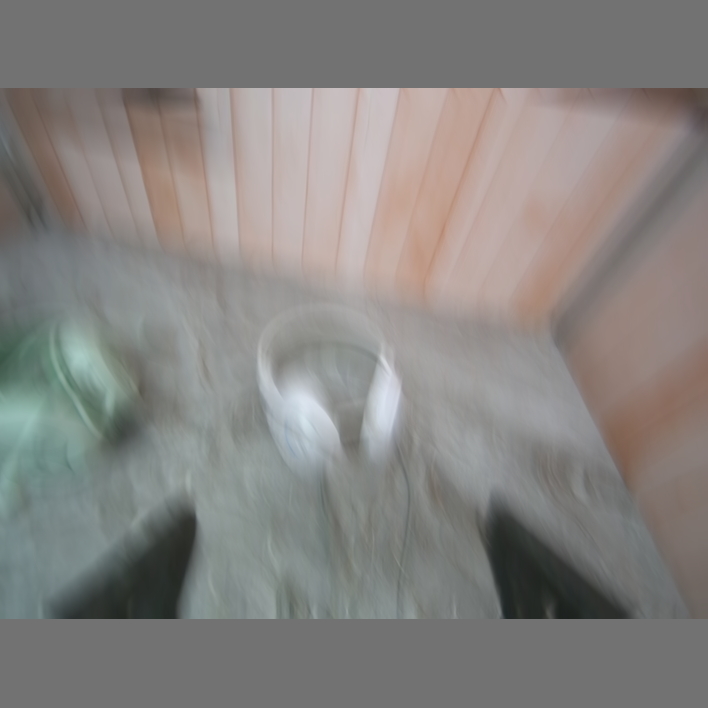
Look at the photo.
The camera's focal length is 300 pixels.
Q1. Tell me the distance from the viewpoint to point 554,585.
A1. ~7 centimeters.

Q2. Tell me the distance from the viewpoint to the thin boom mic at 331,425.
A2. ~26 centimeters.

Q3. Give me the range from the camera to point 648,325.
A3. ~48 centimeters.

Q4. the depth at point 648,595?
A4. ~32 centimeters.

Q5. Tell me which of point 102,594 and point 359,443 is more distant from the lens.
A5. Point 359,443.

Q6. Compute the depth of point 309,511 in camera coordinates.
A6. ~32 centimeters.

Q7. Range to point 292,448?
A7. ~31 centimeters.

